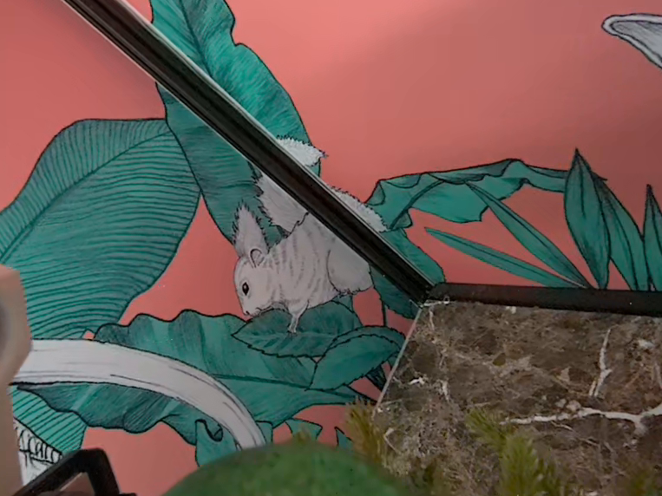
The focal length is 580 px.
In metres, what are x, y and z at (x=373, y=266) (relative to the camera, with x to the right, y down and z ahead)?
(0.058, 0.025, 0.880)

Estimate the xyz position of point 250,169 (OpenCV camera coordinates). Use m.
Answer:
(-0.113, -0.099, 0.781)

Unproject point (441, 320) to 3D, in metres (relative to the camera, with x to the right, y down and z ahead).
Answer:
(0.144, 0.091, 0.812)

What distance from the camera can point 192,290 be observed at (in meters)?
0.731

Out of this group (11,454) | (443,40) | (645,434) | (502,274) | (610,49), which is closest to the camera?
(11,454)

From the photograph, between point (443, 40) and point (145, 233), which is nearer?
point (443, 40)

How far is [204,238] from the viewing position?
743mm

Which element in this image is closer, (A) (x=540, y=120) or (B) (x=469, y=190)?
(A) (x=540, y=120)

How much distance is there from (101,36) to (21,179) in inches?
7.45

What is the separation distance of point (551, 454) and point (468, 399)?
0.414ft

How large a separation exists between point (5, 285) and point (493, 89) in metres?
0.453

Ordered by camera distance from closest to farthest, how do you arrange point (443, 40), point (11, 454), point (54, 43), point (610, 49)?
point (11, 454) < point (610, 49) < point (443, 40) < point (54, 43)

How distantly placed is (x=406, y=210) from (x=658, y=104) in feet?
1.120

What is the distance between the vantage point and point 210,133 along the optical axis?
2.465ft

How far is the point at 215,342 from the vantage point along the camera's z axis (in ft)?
2.448

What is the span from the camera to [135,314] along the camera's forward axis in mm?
690

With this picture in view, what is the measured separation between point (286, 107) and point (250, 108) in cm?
7.0

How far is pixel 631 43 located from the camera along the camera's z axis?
41.3cm

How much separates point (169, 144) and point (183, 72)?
0.281 feet

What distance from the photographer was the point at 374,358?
2.909 feet

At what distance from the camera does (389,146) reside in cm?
65.1

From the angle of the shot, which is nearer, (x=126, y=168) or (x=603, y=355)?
(x=603, y=355)

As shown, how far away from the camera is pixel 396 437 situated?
2.463 ft
